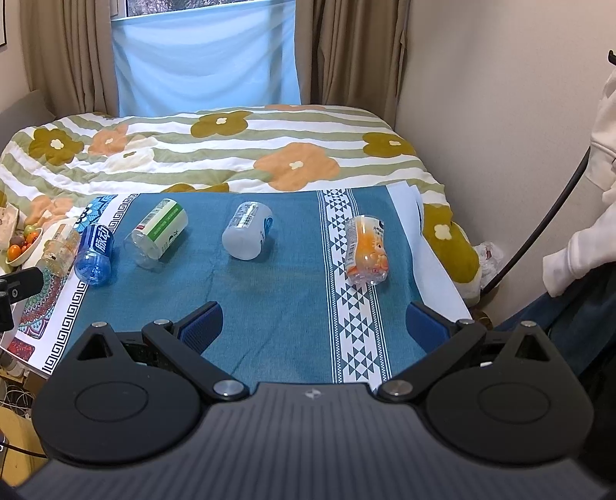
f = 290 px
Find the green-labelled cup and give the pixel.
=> (159, 233)
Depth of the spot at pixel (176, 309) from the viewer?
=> 36.7 centimeters
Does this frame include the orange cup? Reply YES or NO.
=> YES
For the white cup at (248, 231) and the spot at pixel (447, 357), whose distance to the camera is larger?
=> the white cup at (248, 231)
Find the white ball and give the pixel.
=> no white ball visible
